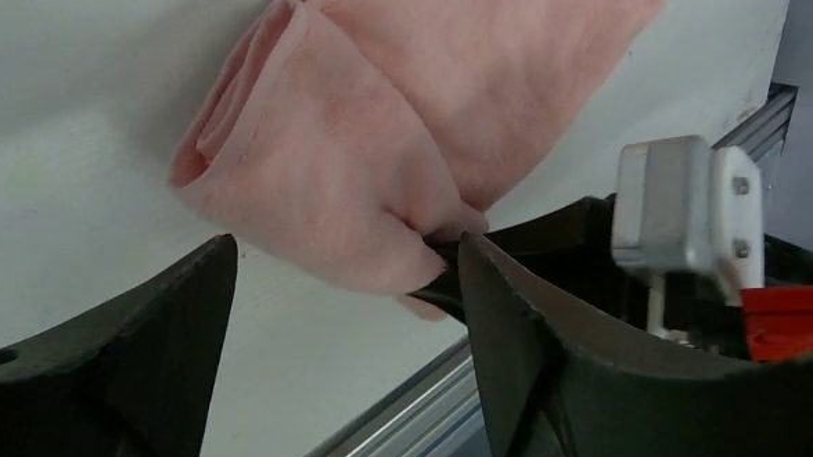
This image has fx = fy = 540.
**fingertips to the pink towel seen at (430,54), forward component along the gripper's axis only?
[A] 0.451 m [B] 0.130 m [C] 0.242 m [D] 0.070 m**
[B]

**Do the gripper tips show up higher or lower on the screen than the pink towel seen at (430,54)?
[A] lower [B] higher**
[A]

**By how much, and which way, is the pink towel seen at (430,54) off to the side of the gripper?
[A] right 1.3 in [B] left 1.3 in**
[A]

